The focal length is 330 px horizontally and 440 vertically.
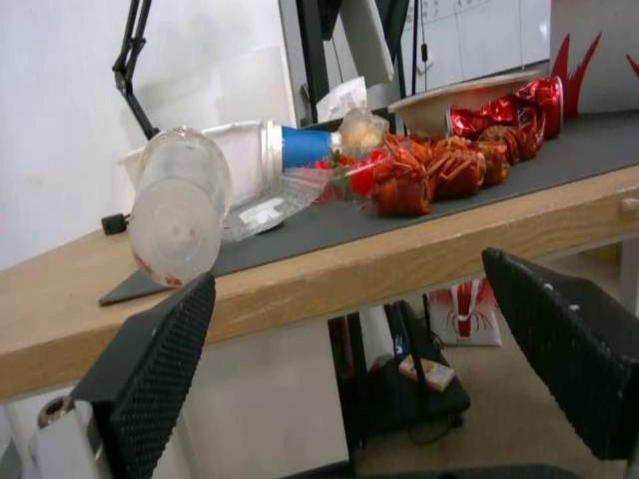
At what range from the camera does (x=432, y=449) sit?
1.041 meters

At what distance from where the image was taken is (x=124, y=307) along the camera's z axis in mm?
220

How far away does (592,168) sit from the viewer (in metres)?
0.236

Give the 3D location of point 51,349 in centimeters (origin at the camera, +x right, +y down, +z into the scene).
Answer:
(-16.9, 4.9, 20.0)

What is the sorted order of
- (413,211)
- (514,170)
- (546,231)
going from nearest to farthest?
(546,231) → (413,211) → (514,170)

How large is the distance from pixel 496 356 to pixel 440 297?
0.278 m

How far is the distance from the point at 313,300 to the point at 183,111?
2.379 ft

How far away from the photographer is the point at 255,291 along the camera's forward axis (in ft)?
0.628

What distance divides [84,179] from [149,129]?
10.67 inches

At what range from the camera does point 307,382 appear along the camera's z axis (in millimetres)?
955

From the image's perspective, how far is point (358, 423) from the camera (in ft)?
3.575

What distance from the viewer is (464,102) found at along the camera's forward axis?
1.384 feet

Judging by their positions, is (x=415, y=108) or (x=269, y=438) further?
(x=269, y=438)

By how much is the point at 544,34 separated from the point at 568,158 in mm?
2877

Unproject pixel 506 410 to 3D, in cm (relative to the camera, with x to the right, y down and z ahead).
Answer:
(63.3, 42.7, 110.2)

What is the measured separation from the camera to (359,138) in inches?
19.78

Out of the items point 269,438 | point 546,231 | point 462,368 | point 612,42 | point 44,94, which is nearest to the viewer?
point 546,231

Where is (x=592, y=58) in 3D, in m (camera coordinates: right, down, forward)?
(0.399, -0.206, 0.473)

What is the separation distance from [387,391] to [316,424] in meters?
0.323

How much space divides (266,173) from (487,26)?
265.2cm

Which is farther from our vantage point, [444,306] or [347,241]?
[444,306]

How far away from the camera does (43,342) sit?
0.200 meters

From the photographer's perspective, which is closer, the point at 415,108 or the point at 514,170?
the point at 514,170
